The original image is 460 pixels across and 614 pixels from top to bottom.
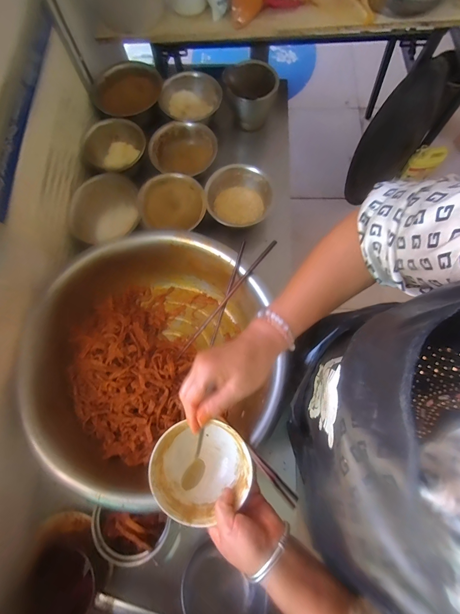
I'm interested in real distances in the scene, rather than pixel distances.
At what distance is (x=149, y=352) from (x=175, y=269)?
0.221 meters

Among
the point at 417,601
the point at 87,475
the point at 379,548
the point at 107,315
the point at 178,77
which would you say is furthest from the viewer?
the point at 178,77

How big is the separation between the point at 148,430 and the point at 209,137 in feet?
2.658

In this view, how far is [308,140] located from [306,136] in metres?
0.036

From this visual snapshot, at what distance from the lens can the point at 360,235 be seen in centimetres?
33.5

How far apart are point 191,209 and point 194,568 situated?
2.732 feet

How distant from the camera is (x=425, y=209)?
252 mm

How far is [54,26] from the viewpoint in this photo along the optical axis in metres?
0.724

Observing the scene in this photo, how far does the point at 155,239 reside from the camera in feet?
2.217

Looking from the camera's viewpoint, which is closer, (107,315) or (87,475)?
(87,475)

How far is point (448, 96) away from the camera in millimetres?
1495

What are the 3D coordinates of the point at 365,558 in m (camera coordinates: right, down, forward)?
(0.104, 0.192, 0.222)

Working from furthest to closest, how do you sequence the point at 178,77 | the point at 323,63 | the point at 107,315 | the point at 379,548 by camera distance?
the point at 323,63 → the point at 178,77 → the point at 107,315 → the point at 379,548

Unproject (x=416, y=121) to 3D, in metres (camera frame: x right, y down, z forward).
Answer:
(0.845, -0.836, 1.312)

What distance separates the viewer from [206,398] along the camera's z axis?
1.010ft

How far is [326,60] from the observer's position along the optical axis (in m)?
1.736

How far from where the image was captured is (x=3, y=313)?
0.582 metres

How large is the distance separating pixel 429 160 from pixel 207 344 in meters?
1.512

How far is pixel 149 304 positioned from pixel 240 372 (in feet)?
1.781

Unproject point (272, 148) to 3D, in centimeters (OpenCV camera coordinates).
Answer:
(15.5, -58.2, 106.8)

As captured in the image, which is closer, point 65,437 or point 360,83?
point 65,437

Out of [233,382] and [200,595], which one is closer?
[233,382]

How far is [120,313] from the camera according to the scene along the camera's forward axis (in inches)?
28.38
